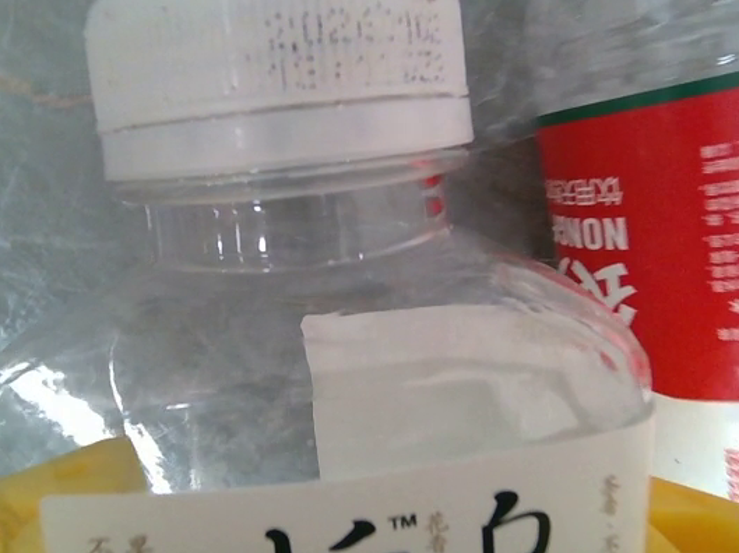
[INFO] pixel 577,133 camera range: 10.3cm
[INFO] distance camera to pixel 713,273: 9.4cm
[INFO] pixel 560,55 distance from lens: 13.6cm
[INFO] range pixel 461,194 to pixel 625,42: 5.6cm
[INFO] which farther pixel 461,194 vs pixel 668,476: pixel 461,194
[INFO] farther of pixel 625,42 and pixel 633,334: pixel 625,42
